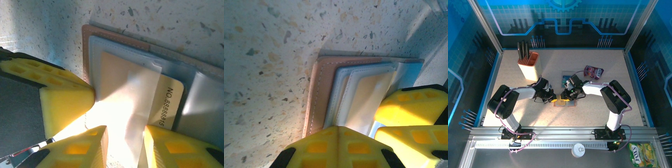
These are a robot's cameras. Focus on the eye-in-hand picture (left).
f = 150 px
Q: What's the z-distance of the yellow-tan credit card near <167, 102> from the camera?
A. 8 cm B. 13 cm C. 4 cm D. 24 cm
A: A.
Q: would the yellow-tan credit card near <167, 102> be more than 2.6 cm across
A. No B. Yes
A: A.
